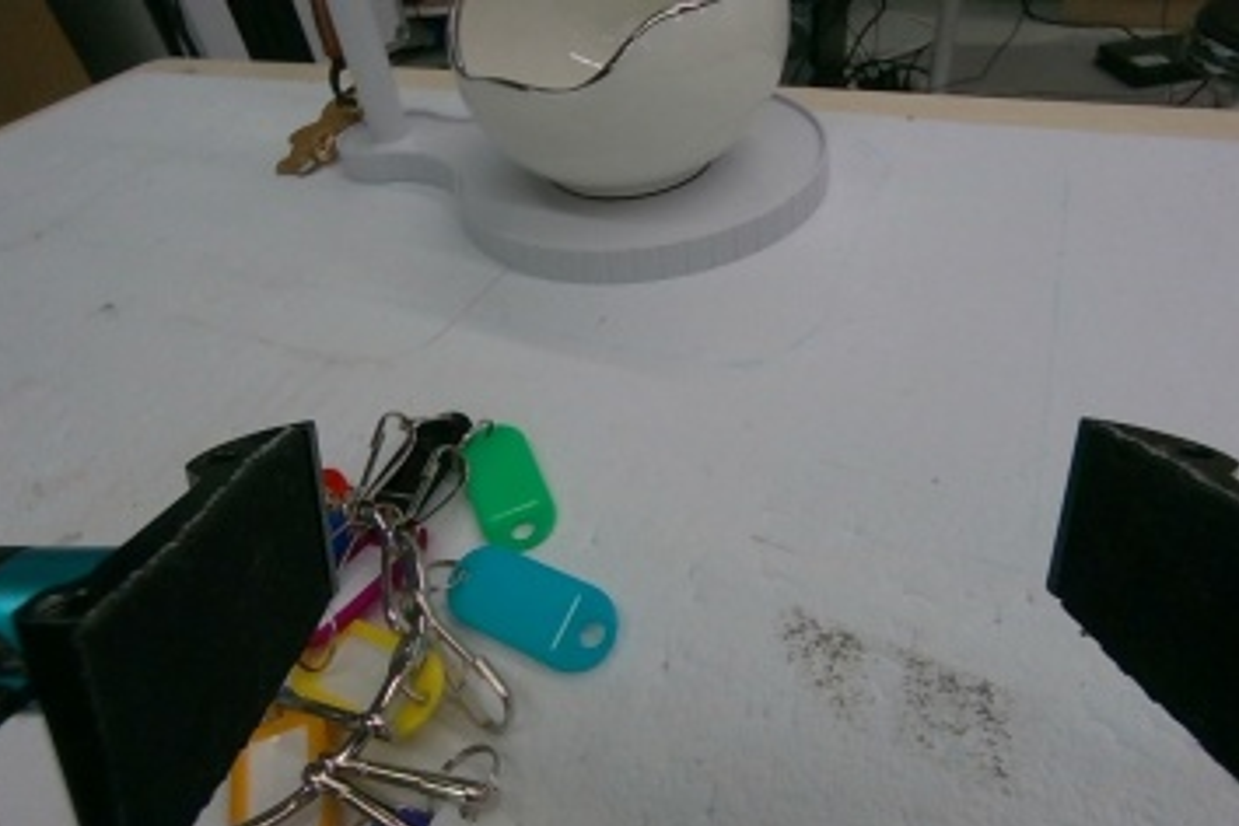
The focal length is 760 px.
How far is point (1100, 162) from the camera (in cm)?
31.4
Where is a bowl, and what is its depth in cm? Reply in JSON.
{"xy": [617, 89], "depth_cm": 25.7}
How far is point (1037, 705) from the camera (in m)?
0.161
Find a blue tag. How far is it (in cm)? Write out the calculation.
Location: (530, 603)
Edges: (456, 568), (610, 645)
Span in pixels = √((610 - 456)² + (645 - 568)²) = 172 px
True span ≈ 4.5 cm
Distance from the camera = focal length × true span / span in pixels = 760 × 4.5 / 172 = 19.9 cm
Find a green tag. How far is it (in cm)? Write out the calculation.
Location: (512, 505)
Edges: (474, 502), (541, 473)
Span in pixels = √((541 - 474)² + (502 - 473)²) = 73 px
True span ≈ 2.1 cm
Distance from the camera = focal length × true span / span in pixels = 760 × 2.1 / 73 = 21.9 cm
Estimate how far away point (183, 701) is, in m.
0.062
